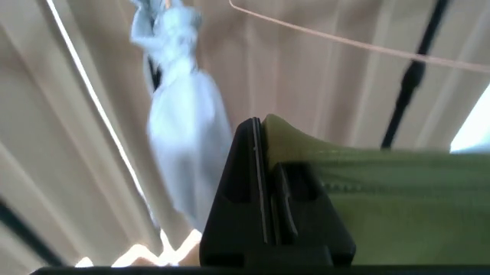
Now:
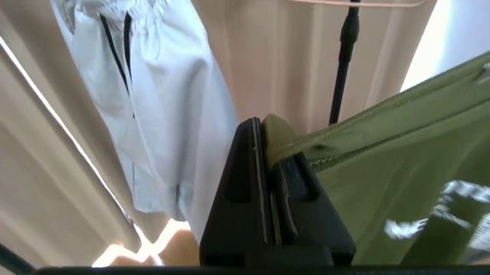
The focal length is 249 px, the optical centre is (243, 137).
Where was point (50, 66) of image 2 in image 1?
[107, 75]
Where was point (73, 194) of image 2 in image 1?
[109, 193]
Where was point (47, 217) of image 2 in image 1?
[84, 210]
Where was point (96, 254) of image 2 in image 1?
[120, 252]
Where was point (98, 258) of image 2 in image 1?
[120, 257]
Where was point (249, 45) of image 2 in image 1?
[298, 70]
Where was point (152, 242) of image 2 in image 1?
[175, 249]
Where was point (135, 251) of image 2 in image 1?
[157, 255]
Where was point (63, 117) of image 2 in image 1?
[111, 122]
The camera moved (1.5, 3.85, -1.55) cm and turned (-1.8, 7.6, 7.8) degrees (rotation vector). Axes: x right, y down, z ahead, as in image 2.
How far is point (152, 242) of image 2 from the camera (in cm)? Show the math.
Match in image 1: (175, 249)
Lens distortion: small
Corrected for the turn = (175, 249) rotated by (1.8, -7.6, -7.8) degrees = (155, 255)
Shift in y = 255 - 242 = 13 px
Pixels from centre = 255 - 137 = 118 px
Depth = (focal length × move down - pixels from centre × move ahead) / shift = (249 × 3.85 - 118 × (-1.55)) / 13 = (958.65 - (-182.9)) / 13 = 1141.55 / 13 = 87.8 cm
